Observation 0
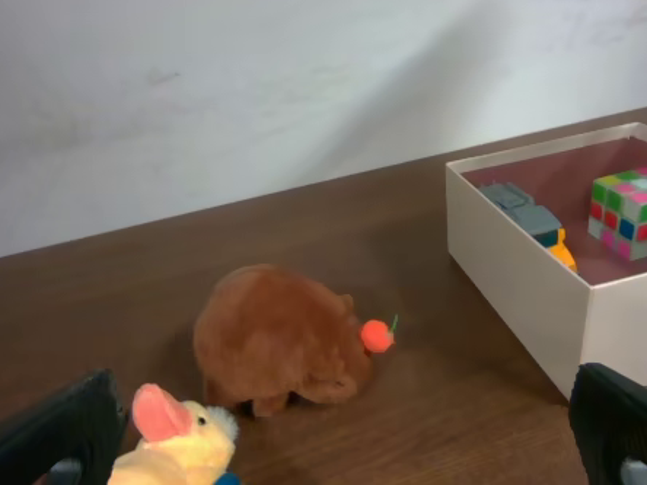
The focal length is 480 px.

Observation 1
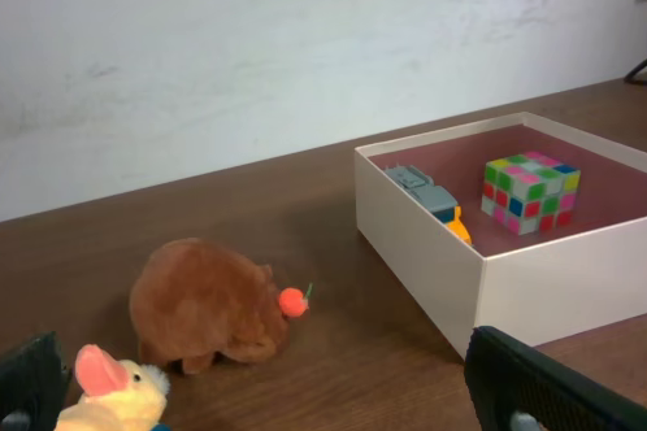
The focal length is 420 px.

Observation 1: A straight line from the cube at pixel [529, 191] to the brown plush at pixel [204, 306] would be 0.303 m long.
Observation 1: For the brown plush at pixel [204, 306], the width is 0.118 m.
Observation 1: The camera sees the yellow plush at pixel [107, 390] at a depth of 0.245 m.
